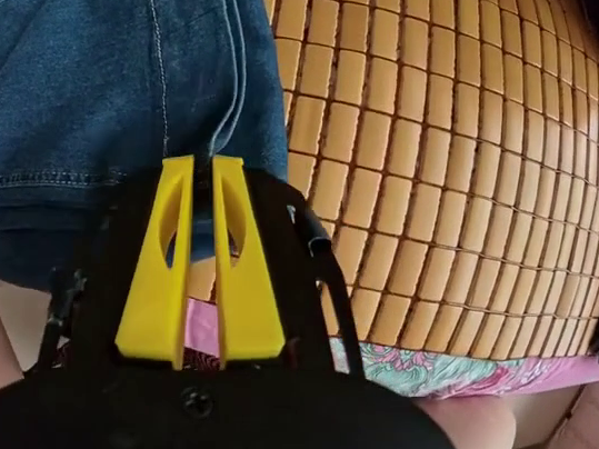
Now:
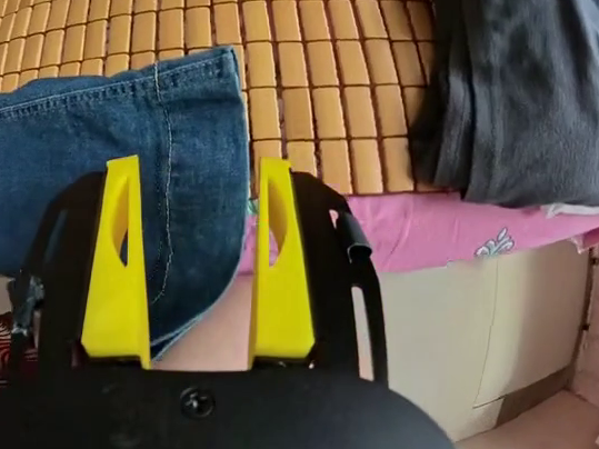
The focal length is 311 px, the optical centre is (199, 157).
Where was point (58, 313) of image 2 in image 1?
on the gripper
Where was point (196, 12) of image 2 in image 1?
[546, 174]
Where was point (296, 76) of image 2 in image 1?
[577, 262]
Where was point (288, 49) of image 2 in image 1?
[581, 236]
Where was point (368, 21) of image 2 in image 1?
out of view
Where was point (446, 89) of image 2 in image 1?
out of view
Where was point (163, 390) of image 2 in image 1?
on the gripper
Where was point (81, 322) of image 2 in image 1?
on the gripper
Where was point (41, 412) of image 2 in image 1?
on the gripper
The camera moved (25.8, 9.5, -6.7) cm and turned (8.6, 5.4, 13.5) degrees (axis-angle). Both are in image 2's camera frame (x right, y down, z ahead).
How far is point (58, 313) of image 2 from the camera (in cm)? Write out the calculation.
Match in image 1: it moves with the camera, so can't triangulate
Depth by eye ~ 6.4 cm
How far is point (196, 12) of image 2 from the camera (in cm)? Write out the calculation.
Match in image 1: (546, 174)
Lens distortion: too large to triangulate
Depth by eye ~ 24.2 cm
